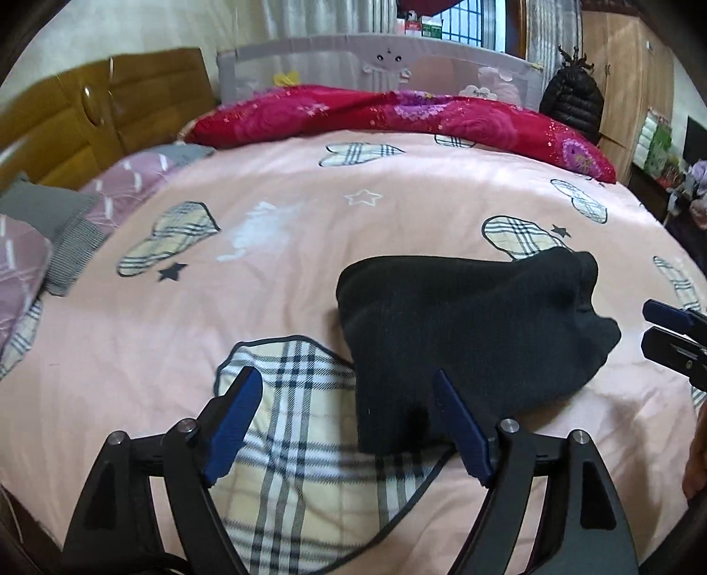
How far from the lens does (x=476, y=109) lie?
62.4 cm

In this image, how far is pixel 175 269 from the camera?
0.30 meters

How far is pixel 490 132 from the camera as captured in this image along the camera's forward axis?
620mm

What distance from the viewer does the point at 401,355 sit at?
0.15 meters

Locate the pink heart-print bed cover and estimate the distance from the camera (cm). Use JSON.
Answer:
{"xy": [398, 212], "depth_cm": 37.7}

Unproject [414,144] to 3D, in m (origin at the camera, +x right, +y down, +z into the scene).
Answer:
(0.173, -0.397, 0.612)

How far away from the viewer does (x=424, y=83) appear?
1.14 metres

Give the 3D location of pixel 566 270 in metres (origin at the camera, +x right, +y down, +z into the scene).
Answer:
(0.183, -0.022, 0.173)

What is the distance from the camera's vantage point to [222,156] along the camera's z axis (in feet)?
2.08

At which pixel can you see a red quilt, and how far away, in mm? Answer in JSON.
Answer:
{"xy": [398, 115], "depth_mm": 658}

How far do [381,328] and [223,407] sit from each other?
0.11 meters

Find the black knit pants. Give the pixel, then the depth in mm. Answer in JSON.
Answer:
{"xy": [469, 336], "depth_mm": 164}

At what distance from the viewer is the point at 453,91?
115.2 cm

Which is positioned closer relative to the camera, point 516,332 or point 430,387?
point 430,387

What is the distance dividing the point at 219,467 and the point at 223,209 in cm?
42.9

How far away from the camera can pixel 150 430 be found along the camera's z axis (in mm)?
162

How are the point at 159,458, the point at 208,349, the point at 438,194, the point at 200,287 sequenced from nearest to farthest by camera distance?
1. the point at 159,458
2. the point at 208,349
3. the point at 200,287
4. the point at 438,194

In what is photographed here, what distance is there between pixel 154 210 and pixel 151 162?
8.49 inches

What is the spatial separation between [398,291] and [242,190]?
1.310 feet

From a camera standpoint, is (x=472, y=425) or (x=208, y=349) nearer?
(x=472, y=425)
